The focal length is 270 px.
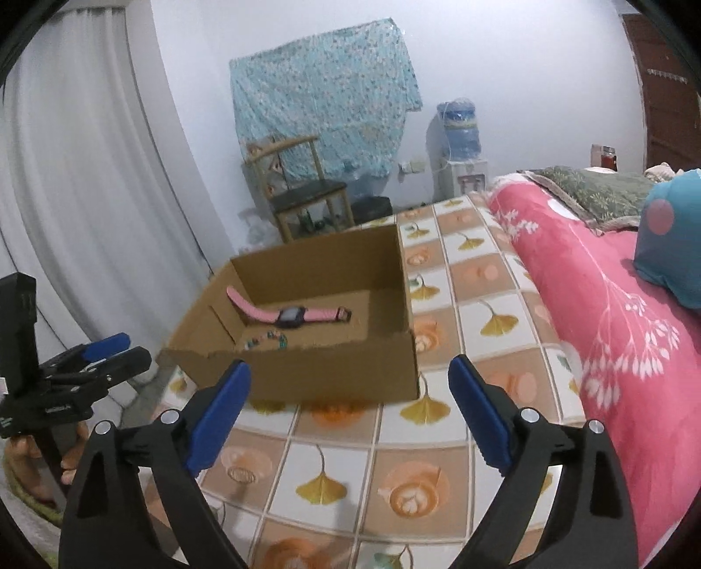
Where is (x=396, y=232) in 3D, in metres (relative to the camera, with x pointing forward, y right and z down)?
(0.364, 0.069, -0.079)

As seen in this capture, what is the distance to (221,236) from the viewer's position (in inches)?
63.08

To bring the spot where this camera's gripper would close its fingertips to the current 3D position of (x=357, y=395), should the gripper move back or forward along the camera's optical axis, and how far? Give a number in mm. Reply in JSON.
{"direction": "forward", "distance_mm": 141}

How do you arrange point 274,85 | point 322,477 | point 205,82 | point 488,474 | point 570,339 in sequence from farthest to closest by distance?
point 274,85 → point 205,82 → point 570,339 → point 322,477 → point 488,474

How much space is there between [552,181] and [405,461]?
25.65 inches

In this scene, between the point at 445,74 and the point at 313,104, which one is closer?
the point at 445,74

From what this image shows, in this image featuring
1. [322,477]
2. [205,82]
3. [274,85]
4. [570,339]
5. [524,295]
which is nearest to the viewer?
[322,477]

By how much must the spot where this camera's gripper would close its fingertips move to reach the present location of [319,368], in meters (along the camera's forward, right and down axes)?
(0.114, -0.027, 0.038)

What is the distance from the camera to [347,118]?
1558 mm

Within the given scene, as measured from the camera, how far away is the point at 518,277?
1.116 feet

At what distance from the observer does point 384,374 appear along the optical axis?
0.240 meters

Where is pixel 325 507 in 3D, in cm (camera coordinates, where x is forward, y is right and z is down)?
(19.4, -2.0, 20.8)

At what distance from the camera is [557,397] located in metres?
0.193

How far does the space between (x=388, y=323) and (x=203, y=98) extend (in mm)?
1842

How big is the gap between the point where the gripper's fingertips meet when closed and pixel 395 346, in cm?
9.5

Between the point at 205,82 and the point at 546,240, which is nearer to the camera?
the point at 546,240

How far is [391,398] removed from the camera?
270mm

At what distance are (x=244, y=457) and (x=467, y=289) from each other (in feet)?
1.215

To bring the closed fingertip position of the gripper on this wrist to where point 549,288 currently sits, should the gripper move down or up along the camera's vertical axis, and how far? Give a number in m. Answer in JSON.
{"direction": "up", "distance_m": 0.037}

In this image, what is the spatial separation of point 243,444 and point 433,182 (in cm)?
192.7

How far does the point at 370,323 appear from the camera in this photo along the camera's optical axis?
38.5 centimetres

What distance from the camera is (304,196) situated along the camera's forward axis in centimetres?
130.1

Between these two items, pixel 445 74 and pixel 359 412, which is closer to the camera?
pixel 359 412

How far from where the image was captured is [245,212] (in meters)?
1.808

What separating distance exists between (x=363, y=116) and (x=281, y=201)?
2.783ft

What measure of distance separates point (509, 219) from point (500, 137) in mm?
1469

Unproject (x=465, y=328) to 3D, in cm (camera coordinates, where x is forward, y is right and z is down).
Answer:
(31.6, 15.1, 5.0)
